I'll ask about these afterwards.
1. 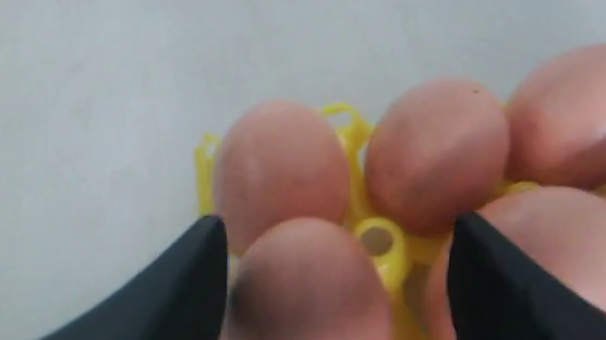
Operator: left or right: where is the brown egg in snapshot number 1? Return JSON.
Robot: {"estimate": "right"}
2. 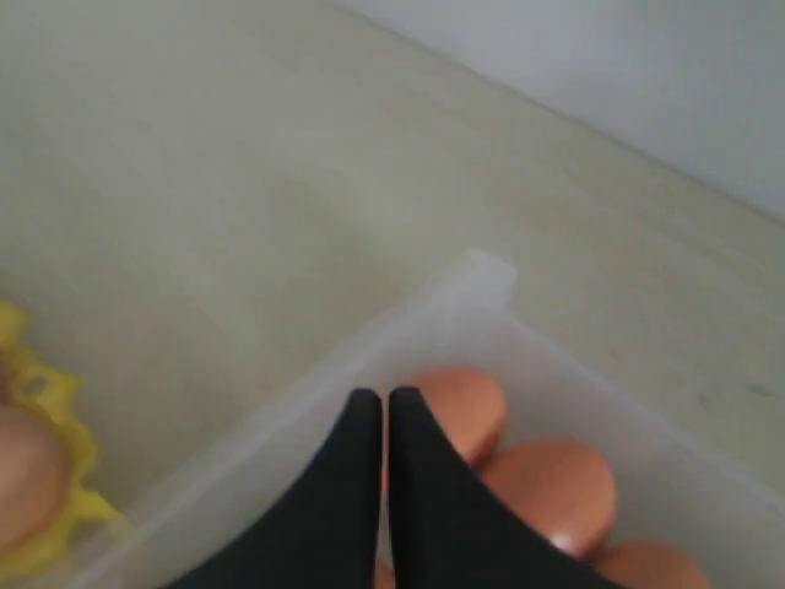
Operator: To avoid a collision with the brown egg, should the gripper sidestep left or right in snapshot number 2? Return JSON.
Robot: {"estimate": "left"}
